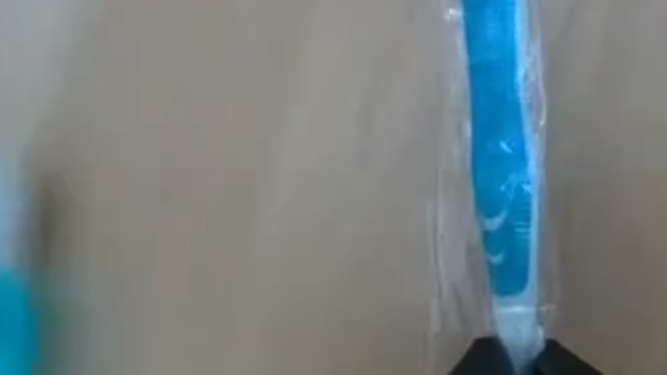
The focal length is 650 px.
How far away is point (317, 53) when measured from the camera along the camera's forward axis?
0.456 feet

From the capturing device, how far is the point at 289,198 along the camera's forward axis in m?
0.14

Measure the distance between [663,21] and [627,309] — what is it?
0.06 metres

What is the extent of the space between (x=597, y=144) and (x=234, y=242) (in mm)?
76

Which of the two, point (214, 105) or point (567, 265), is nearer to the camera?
point (567, 265)

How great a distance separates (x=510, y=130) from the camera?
0.12m

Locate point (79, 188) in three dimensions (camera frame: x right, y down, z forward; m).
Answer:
(-0.053, 0.001, 0.151)

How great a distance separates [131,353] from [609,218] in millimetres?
102

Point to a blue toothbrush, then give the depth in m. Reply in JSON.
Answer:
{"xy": [496, 142], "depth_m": 0.119}

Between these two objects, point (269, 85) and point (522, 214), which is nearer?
point (522, 214)

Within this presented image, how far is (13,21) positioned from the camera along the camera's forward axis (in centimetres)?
16.0

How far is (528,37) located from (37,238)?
11.2 centimetres

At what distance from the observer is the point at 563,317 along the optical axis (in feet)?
0.39

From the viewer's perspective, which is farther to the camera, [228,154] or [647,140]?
[228,154]

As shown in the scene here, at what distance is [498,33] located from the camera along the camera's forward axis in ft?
0.41

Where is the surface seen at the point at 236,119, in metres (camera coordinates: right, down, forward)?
(-0.019, -0.014, 0.142)

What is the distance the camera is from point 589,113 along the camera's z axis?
0.12 m

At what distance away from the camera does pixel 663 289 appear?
11.3 cm
